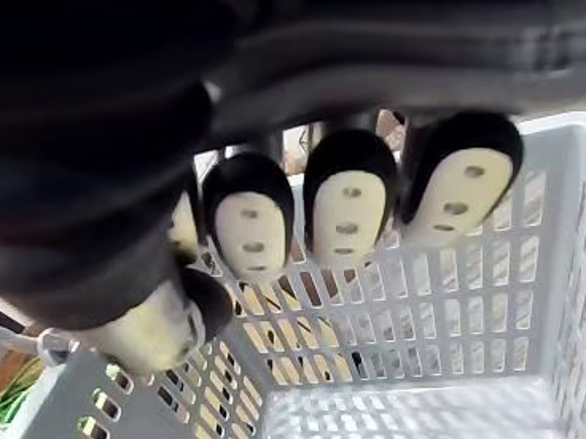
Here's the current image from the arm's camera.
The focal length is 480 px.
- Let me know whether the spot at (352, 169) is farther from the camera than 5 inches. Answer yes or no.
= no
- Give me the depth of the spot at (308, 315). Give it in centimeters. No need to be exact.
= 35
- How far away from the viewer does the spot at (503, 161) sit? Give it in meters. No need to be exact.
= 0.09
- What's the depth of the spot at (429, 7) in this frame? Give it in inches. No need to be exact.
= 3
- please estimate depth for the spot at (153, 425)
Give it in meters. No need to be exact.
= 0.26
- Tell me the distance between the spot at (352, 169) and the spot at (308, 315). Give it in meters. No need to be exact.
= 0.28
